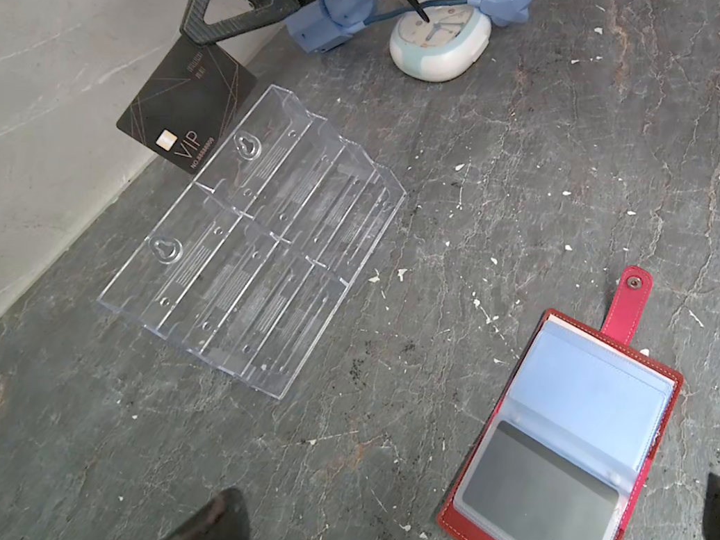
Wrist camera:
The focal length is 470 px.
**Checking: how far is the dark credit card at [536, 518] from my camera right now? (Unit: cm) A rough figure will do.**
28 cm.

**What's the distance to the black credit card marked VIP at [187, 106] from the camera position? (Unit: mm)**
369 mm.

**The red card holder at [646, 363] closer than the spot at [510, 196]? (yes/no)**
Yes.

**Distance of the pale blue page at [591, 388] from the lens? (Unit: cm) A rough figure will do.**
29 cm.

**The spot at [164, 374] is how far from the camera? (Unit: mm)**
461 mm.

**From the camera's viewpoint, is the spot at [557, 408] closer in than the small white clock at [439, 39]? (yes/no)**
Yes.

